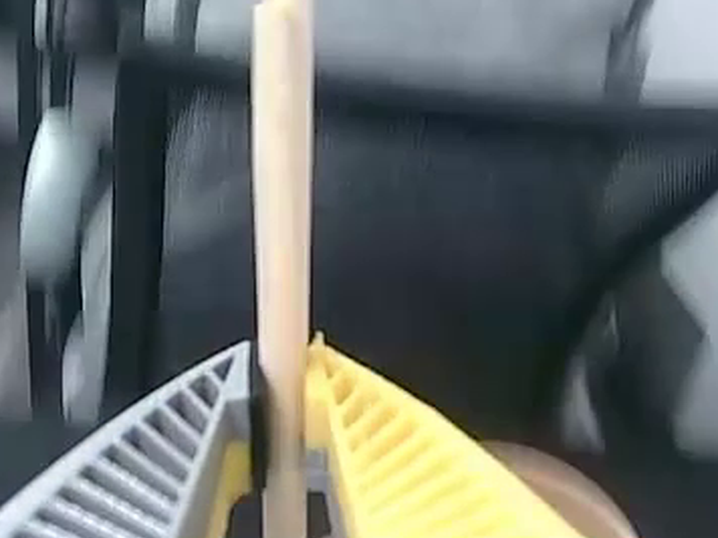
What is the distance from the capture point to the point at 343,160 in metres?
0.578

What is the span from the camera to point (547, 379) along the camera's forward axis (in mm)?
805

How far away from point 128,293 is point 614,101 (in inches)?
13.71

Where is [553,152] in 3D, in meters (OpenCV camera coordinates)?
(0.125, -0.075, 0.592)

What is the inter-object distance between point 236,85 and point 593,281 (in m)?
0.322

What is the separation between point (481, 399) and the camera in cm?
78.7

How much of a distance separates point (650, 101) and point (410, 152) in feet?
0.494

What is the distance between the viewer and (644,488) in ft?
1.990

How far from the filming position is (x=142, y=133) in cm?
54.9

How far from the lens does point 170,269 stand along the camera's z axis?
2.101ft

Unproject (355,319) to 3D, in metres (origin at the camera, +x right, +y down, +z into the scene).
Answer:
(-0.002, 0.038, 0.691)

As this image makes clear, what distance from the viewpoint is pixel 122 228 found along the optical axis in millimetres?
597

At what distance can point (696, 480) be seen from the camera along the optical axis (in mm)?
620

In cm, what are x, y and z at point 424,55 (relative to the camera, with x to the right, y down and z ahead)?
(5.5, -18.0, 76.5)

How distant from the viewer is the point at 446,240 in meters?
0.637

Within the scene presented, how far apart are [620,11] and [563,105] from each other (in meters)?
0.333

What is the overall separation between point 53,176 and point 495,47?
0.438 m

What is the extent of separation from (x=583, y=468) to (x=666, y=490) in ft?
0.171
